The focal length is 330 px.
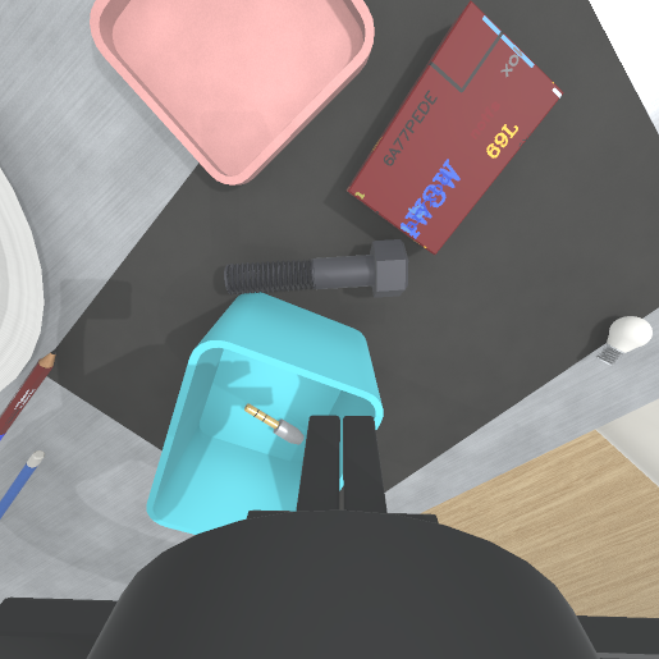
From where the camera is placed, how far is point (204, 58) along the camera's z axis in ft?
0.554

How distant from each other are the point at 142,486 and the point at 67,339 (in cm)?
15.2

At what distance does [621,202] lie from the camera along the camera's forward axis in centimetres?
20.1

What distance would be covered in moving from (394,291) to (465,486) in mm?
219

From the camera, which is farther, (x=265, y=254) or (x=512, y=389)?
(x=512, y=389)

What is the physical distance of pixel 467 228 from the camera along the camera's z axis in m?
0.207

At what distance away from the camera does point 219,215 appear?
204mm

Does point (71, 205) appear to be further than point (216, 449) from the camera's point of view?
No

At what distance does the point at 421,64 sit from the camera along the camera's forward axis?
173 mm

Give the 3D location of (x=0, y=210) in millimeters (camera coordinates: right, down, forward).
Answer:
(-192, -70, 189)

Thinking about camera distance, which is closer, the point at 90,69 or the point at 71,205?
the point at 90,69

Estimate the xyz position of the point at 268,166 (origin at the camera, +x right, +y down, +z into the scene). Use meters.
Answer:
(-0.037, -0.097, 0.193)

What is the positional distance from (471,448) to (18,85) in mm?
395

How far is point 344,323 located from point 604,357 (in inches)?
7.34

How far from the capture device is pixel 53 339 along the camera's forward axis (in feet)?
0.793

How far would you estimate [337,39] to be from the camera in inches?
6.52

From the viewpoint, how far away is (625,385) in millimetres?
259
